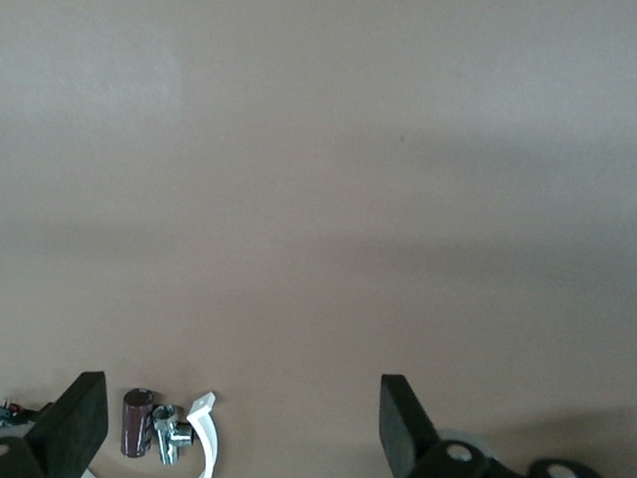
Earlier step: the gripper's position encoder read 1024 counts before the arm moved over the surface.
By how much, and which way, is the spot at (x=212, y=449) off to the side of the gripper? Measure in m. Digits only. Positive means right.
-0.050
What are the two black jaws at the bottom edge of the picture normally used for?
They are normally used for gripping and picking up objects.
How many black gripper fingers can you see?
There are two black gripper fingers in view.
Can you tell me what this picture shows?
It shows a mostly bare, beige-grey surface with two black gripper fingers at the bottom edge and, near the left one, a dark brown cylinder, a shiny metal fitting and a curved white piece.
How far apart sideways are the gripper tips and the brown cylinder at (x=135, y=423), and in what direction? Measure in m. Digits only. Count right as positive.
-0.123
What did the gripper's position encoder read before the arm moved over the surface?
It read 1024 counts.
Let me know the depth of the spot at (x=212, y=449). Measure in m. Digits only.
0.464
